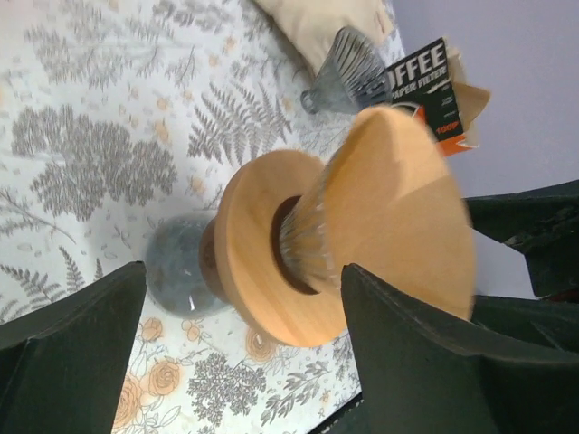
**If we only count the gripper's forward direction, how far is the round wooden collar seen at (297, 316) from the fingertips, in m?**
0.019 m.

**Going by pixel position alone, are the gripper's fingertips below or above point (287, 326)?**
Above.

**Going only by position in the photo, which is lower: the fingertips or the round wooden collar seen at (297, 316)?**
The round wooden collar seen at (297, 316).

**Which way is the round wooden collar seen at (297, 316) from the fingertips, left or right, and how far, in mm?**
Right: 29 mm.

